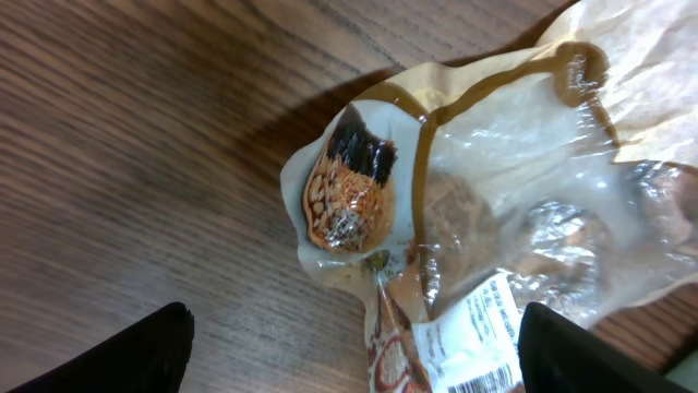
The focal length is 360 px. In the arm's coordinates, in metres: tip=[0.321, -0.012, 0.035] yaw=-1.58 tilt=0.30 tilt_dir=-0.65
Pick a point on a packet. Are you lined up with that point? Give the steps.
Packet: pixel (491, 189)
Spot straight below the gripper: (327, 259)
Error right in the image ≈ 0.059 m
Error up in the image ≈ 0.030 m
Image right, in the arm's axes = (cos(yaw), sin(yaw)) = (cos(-1.58), sin(-1.58)) = (-0.009, -1.000)
Image up, in the arm's axes = (-sin(yaw), cos(yaw)) = (1.000, -0.009)
Move = error right × image right + error up × image up = 0.059 × (-0.009, -1.000) + 0.030 × (1.000, -0.009) = (0.029, -0.059) m
New position = tip + move = (0.321, -0.012) + (0.029, -0.059) = (0.350, -0.071) m
Distance to move = √(0.029² + (-0.059)²) = 0.066 m
Lined up (within 0.02 m)? 0.066 ≥ 0.02, so no
